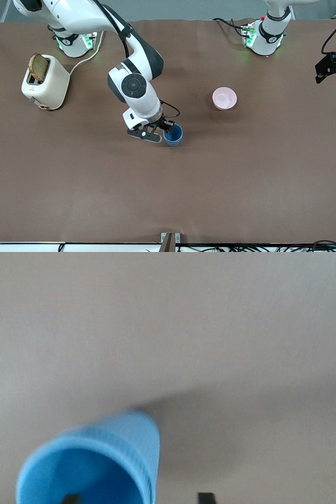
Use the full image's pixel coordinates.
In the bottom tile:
Which object lies further away from the lens, pixel (68, 497) or the cup at pixel (100, 475)? Reply in plain English. Answer: The farther one is the cup at pixel (100, 475).
From where this photo was taken, how far away is pixel (87, 415)? Answer in m. Reply in plain English. Answer: 0.334m from the camera.
I want the one farther from the camera, pixel (280, 331) or pixel (29, 485). Reply in plain English. Answer: I'd go with pixel (280, 331).
Distance of pixel (210, 292) from the lens? Answer in m. Reply in plain English. Answer: It's 0.300m away.
Is pixel (323, 378) in excess of 0.24m from the lens? Write 1 for yes and 0 for no. Answer: 1
Find the distance between pixel (58, 355) and the camera. Answer in m. Reply in plain English. Answer: Maybe 0.328m.
Estimate the distance that separates pixel (280, 331) and the cup at pixel (100, 475). Answer in m. Reply in plain English. Answer: About 0.189m, straight-line.
